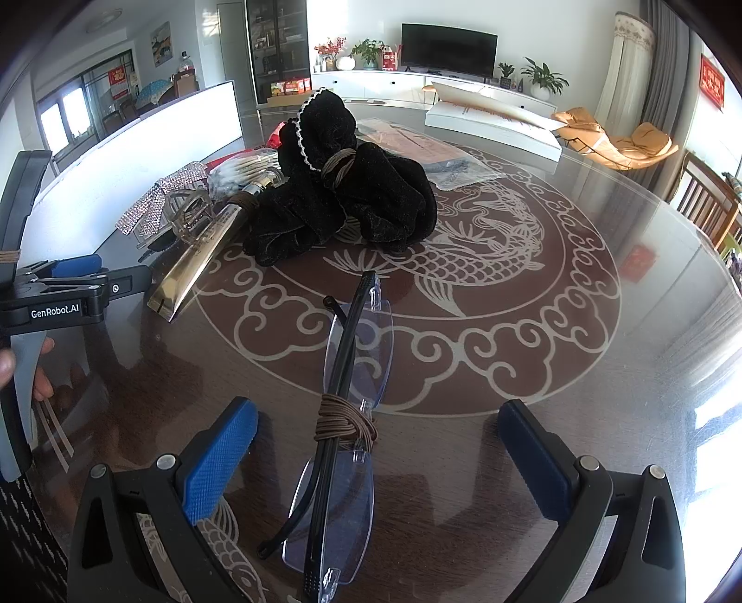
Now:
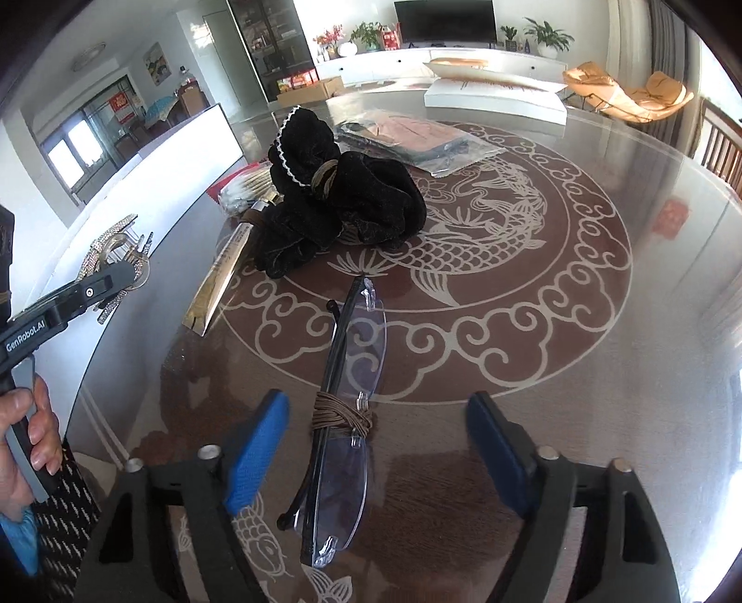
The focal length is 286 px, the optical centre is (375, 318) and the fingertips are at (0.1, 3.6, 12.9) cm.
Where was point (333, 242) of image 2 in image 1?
[330, 238]
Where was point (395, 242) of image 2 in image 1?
[401, 245]
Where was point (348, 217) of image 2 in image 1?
[359, 210]
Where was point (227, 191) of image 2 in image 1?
[218, 172]
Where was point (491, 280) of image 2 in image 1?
[495, 295]
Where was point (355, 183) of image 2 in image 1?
[376, 175]
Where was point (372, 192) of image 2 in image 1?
[392, 187]
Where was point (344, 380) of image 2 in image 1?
[349, 384]
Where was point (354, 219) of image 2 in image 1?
[366, 212]
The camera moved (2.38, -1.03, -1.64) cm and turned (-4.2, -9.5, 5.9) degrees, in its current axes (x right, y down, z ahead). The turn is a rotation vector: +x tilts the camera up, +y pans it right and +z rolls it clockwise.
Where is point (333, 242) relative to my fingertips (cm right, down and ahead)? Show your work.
In image 1: (330, 238)
Lens distortion: small
With the camera's turn undone = (330, 238) rotated by (4.2, 9.5, -5.9) degrees = (368, 219)
Disparity in x = 368 - 333 = 35 px
Pixels from centre = 368 - 375 = -7 px
Depth = (focal length · move right - pixels from centre · move ahead) / disparity = (286 · 2.38 - (-7) · (-1.64)) / 35 = (680.68 - 11.48) / 35 = 669.2 / 35 = 19.1 cm
Right of the camera ≈ -2.9 cm
Down from the camera ≈ -5.2 cm
Offset = (right, down, depth) - fingertips = (-2.9, -5.2, 19.1) - (0.1, 3.6, 12.9) = (-3.0, -8.8, 6.2) cm
Between the fingers? no
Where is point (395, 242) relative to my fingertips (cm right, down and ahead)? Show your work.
In image 1: (401, 245)
Lens distortion: small
With the camera's turn undone = (401, 245) rotated by (4.2, 9.5, -5.9) degrees = (442, 215)
Disparity in x = 442 - 395 = 47 px
Pixels from centre = 442 - 375 = 67 px
Depth = (focal length · move right - pixels from centre · move ahead) / disparity = (286 · 2.38 - 67 · (-1.64)) / 47 = (680.68 - (-109.88)) / 47 = 790.56 / 47 = 16.8 cm
Right of the camera = (x - centre x) · depth / focal length = (395 - 375) · 16.8 / 286 = 1.2 cm
Down from the camera = (y - centre y) · depth / focal length = (242 - 318) · 16.8 / 286 = -4.5 cm
Offset = (right, down, depth) - fingertips = (1.2, -4.5, 16.8) - (0.1, 3.6, 12.9) = (1.1, -8.1, 3.9) cm
Between the fingers? no
